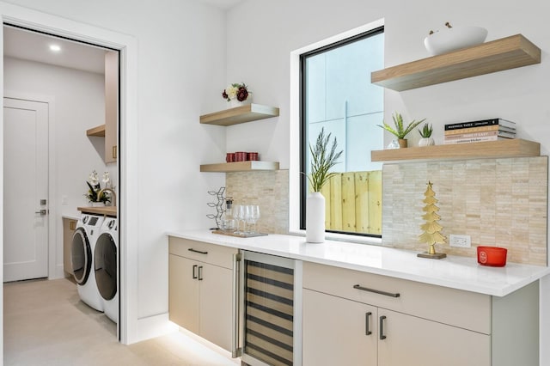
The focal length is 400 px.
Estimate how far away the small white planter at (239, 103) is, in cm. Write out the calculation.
Endpoints: (228, 104), (252, 98)
Physical size ≈ 21.1 cm
Apparent size = √((252 − 228)² + (104 − 98)²) = 25 px
Depth = focal length × physical size ÷ apparent size = 400 × 21.1 ÷ 25 = 337.6 cm
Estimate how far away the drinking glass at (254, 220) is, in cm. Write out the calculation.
Endpoints: (254, 204), (252, 233)
Physical size ≈ 21.2 cm
Apparent size = √((254 − 252)² + (233 − 204)²) = 29 px
Depth = focal length × physical size ÷ apparent size = 400 × 21.2 ÷ 29 = 292.4 cm
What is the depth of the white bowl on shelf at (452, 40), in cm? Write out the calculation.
Endpoints: (424, 44), (485, 29)
Physical size ≈ 30.8 cm
Apparent size = √((485 − 424)² + (44 − 29)²) = 63 px
Depth = focal length × physical size ÷ apparent size = 400 × 30.8 ÷ 63 = 195.6 cm
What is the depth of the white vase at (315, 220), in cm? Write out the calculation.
Endpoints: (315, 192), (315, 243)
Physical size ≈ 34.6 cm
Apparent size = 243 − 192 = 51 px
Depth = focal length × physical size ÷ apparent size = 400 × 34.6 ÷ 51 = 271.4 cm
